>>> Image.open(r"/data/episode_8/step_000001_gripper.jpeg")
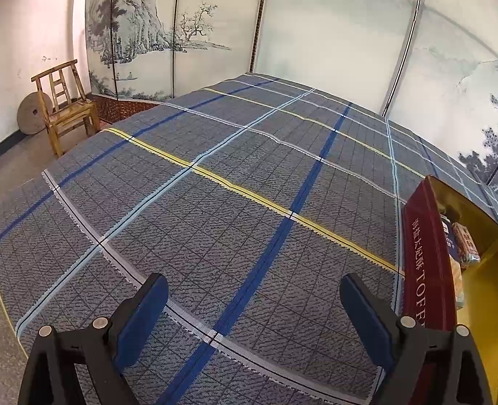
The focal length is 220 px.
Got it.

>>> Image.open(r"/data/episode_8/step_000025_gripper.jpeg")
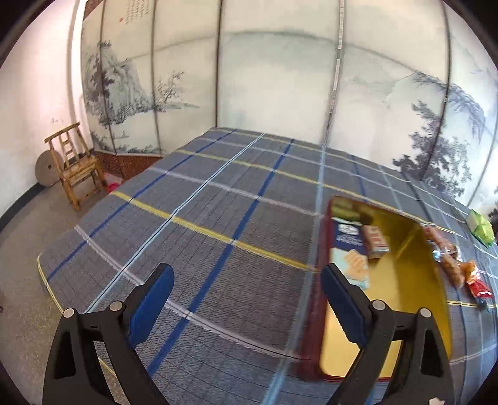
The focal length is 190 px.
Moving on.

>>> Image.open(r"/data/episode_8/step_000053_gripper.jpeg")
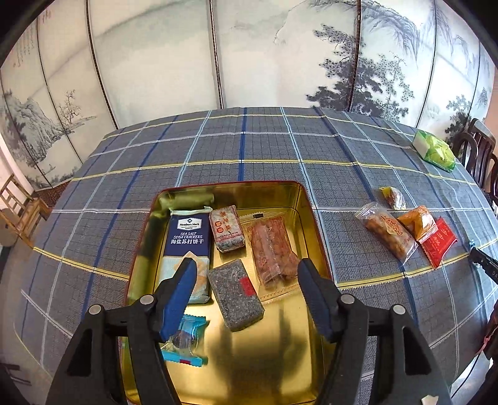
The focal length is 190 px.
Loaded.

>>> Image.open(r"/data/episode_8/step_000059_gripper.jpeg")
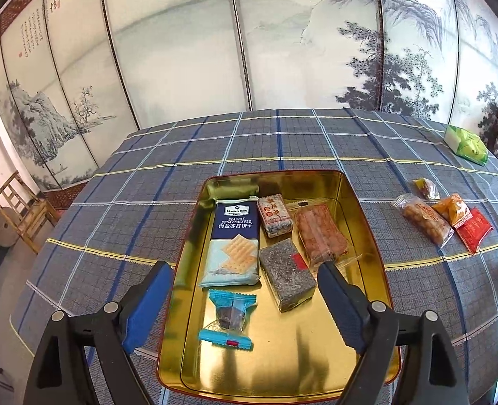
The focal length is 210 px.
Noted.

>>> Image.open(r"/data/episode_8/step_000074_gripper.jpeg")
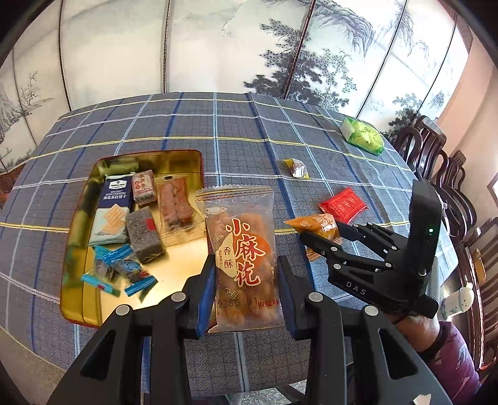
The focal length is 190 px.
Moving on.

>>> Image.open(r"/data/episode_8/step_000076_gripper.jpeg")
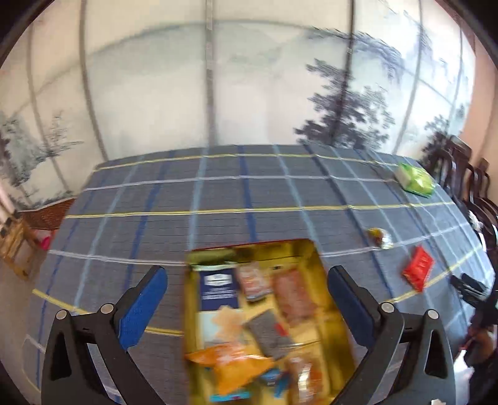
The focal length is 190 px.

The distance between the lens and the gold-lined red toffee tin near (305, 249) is 0.265 meters.
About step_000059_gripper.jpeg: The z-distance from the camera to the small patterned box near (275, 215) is 0.236 meters.
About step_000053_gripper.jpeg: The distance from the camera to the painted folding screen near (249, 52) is 0.479 meters.
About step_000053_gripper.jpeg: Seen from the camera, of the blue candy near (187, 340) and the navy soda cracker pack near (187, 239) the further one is the navy soda cracker pack.
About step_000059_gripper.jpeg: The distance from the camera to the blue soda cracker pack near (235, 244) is 0.222 meters.
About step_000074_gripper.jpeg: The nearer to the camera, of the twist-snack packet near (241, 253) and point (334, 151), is the twist-snack packet near (241, 253).
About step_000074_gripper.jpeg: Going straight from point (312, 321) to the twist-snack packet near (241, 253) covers 0.061 meters.
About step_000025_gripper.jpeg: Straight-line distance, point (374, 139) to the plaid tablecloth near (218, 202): 0.698 meters.
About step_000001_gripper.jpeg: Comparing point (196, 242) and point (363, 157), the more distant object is point (363, 157).
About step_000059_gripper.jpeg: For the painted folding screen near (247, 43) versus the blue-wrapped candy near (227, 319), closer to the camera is the blue-wrapped candy.
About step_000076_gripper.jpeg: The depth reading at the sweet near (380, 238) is 0.298 meters.
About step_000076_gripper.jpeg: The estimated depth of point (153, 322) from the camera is 0.206 meters.
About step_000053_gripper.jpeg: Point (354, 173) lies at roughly 0.300 meters from the camera.
